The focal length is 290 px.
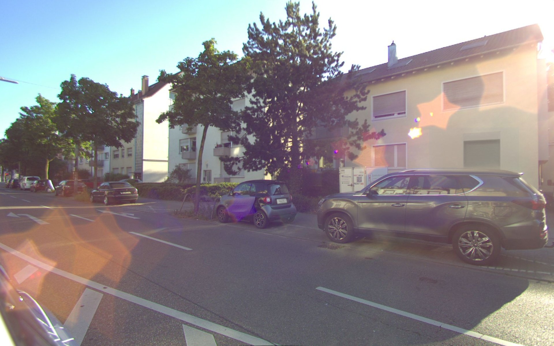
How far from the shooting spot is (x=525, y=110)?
1365 centimetres

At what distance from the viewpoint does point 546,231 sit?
466cm

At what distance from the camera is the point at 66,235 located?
7457 millimetres

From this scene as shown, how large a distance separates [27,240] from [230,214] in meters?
5.51

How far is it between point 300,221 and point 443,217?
590 cm

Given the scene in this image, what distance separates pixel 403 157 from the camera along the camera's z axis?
17377 millimetres

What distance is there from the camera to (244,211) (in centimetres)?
968

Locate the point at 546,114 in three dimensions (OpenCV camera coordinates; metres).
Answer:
(15.38, -3.15, 16.16)

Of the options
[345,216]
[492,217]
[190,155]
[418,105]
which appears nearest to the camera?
[492,217]

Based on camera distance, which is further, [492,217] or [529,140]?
[529,140]

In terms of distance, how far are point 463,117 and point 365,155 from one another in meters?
5.66

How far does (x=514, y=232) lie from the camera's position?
16.5ft

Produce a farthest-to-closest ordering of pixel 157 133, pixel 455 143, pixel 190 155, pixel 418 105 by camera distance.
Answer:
1. pixel 157 133
2. pixel 190 155
3. pixel 418 105
4. pixel 455 143

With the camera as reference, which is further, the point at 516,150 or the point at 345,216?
the point at 516,150

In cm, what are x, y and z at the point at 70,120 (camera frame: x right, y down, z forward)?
(-1318, -325, 1875)

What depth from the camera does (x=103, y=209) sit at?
15220 mm

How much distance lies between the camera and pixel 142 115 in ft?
129

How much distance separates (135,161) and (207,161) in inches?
639

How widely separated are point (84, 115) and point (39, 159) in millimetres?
25642

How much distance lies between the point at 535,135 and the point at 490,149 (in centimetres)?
180

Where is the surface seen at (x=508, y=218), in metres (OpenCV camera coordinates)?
(4.19, 0.81, 5.12)

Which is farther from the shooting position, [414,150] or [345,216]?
[414,150]

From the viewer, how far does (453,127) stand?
15.6 metres
